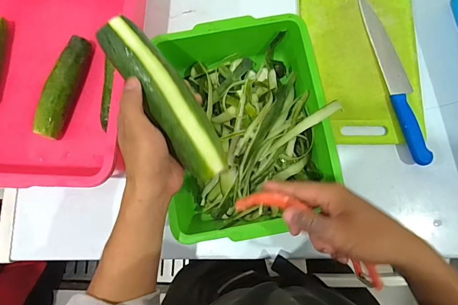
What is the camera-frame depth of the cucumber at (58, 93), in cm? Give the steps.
Edge pixels: (82, 37), (43, 136)
True size across the view: about 17.4 cm
Size in the image = sqrt((82 - 43)^2 + (136 - 37)^2) = 106 px
Focal length: about 330 px
Depth = focal length * true size / size in the image = 330 * 17.4 / 106 = 54.2 cm
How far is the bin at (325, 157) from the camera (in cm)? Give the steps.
Edge pixels: (241, 16), (260, 237)
True size across the view: about 33.7 cm
Size in the image = sqrt((260 - 241)^2 + (237 - 16)^2) = 222 px
Depth = focal length * true size / size in the image = 330 * 33.7 / 222 = 50.1 cm
